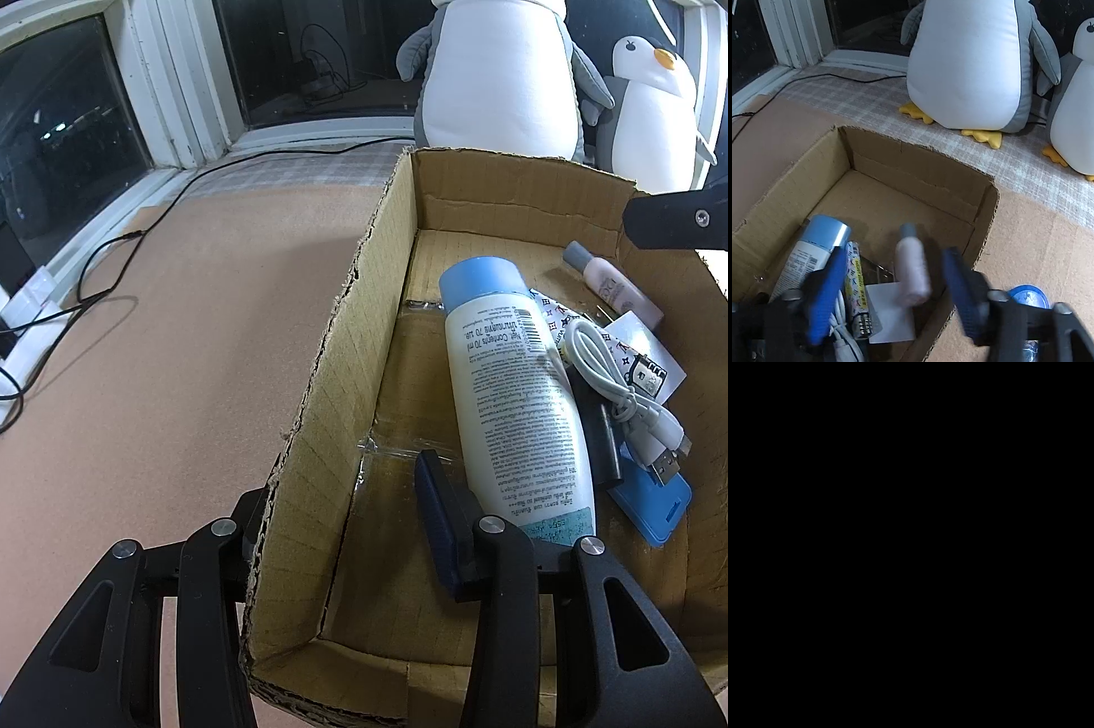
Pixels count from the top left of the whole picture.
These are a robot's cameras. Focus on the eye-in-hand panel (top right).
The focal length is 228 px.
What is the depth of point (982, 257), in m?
0.192
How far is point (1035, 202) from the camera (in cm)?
21.8
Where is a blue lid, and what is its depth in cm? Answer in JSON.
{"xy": [1029, 296], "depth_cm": 15.3}
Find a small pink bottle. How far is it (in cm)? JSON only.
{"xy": [912, 274], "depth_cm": 16.1}
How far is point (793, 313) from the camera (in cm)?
6.5
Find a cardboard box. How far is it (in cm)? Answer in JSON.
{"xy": [923, 173], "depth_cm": 20.4}
